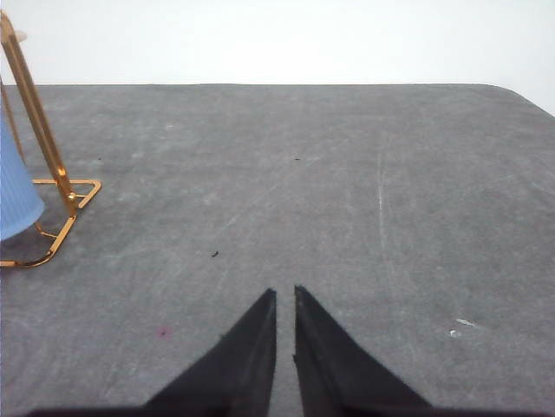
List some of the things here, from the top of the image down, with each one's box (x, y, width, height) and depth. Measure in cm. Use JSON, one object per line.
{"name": "gold metal stand", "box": [0, 11, 101, 257], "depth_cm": 34.5}
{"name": "light blue lampshade", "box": [0, 117, 44, 124], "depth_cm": 27.2}

